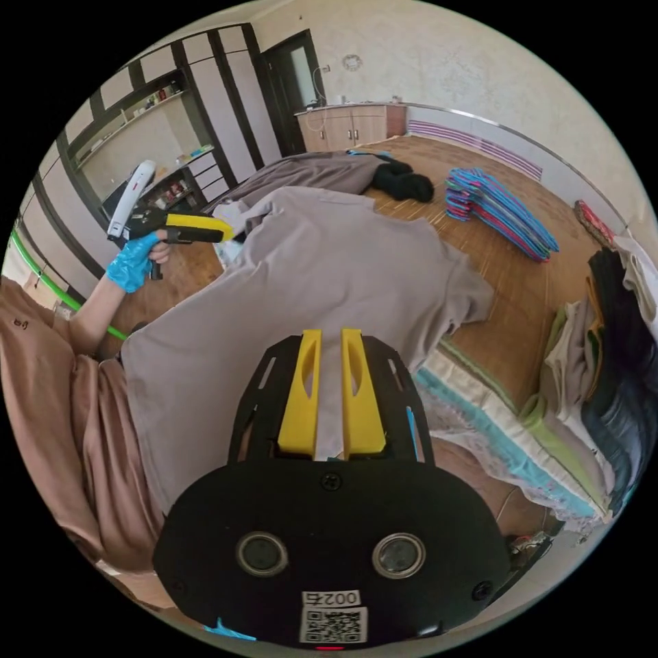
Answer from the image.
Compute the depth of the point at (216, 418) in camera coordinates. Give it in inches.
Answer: 9.7 inches
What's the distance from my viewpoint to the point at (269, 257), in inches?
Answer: 17.8 inches
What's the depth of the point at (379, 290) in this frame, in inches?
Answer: 15.0 inches
